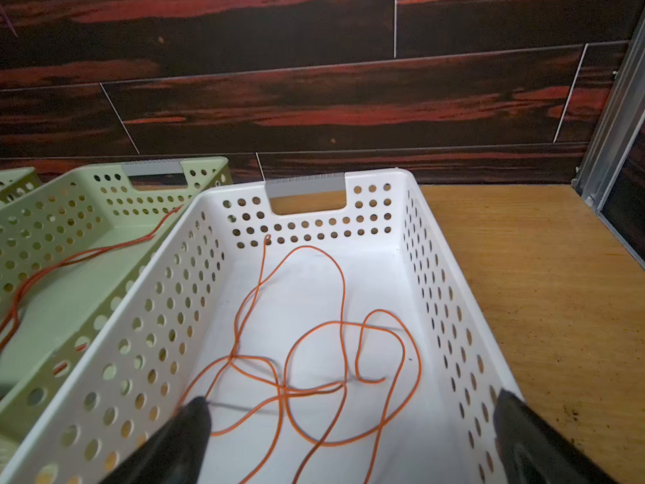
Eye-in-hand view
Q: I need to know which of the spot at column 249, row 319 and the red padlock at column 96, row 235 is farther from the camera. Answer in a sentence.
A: This image doesn't seem to have a red padlock in it.
